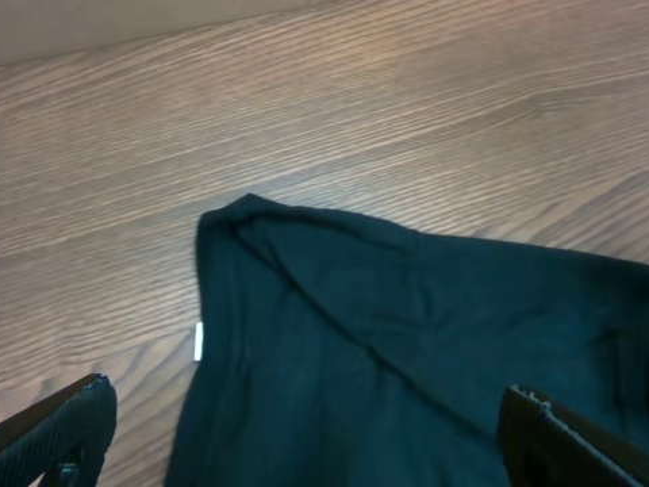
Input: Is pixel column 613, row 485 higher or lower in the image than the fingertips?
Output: lower
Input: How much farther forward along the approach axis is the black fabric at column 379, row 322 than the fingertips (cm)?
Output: 18.6
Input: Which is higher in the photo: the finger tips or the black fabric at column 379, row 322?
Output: the black fabric at column 379, row 322
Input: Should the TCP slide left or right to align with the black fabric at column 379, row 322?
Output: right
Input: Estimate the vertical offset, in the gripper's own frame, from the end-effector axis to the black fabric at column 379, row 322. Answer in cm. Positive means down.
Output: 11.5
